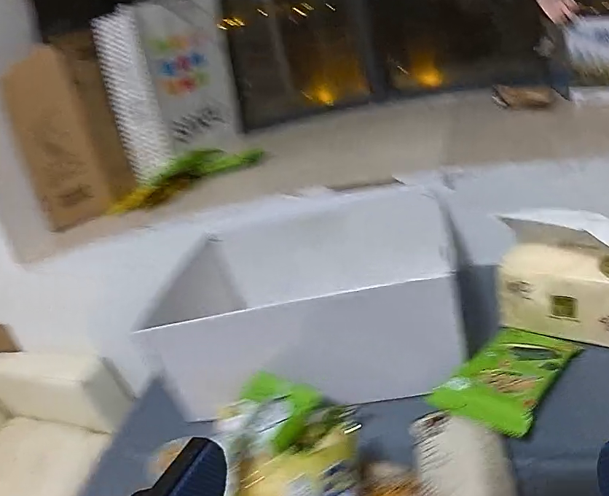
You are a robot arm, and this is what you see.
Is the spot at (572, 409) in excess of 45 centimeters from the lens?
nope
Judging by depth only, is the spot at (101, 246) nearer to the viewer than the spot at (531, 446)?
nope
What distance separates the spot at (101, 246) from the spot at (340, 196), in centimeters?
about 45.6 centimeters
